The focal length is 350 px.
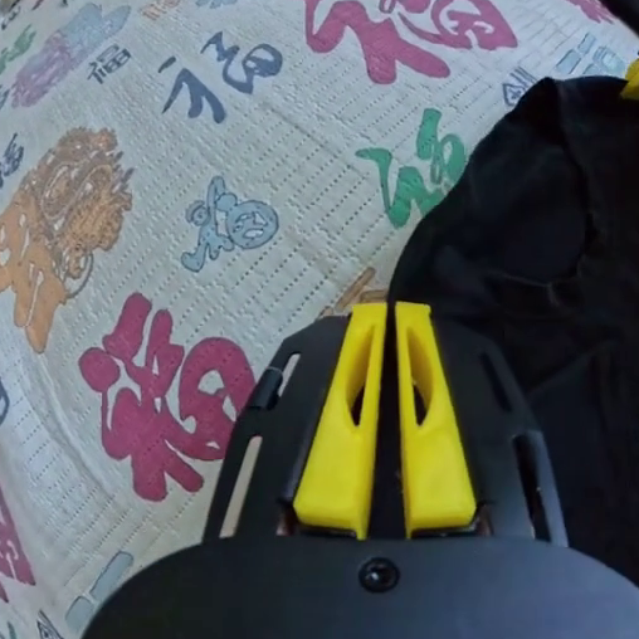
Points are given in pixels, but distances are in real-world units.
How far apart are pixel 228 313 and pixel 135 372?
0.082 m

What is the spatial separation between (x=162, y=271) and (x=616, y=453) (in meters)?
0.356

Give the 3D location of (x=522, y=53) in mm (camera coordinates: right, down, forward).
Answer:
(193, -270, 251)

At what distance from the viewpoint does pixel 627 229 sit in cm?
20.3

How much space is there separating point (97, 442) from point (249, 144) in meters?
0.252

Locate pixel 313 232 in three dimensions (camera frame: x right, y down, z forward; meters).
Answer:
(-0.005, -0.059, 0.238)

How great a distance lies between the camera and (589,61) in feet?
0.815

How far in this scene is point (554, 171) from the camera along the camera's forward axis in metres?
0.212

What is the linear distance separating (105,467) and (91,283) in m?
0.137

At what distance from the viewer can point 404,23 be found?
0.265 metres

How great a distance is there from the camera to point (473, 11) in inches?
10.43

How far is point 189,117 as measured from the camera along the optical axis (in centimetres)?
26.8

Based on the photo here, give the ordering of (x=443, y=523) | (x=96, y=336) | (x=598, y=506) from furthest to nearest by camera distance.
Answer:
(x=96, y=336) > (x=598, y=506) > (x=443, y=523)

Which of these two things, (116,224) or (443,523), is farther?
(116,224)

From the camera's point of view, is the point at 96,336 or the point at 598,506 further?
the point at 96,336

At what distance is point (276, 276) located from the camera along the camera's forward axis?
0.237 metres

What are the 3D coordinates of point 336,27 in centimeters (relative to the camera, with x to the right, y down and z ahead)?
(0.3, -28.0, 27.0)

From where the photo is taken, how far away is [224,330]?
0.772 ft

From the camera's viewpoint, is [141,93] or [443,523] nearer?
[443,523]

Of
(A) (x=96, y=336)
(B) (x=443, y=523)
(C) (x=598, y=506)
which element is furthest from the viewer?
(A) (x=96, y=336)

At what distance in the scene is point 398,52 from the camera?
0.847 ft

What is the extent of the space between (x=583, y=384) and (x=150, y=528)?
0.322m

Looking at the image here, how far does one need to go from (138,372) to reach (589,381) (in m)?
0.315
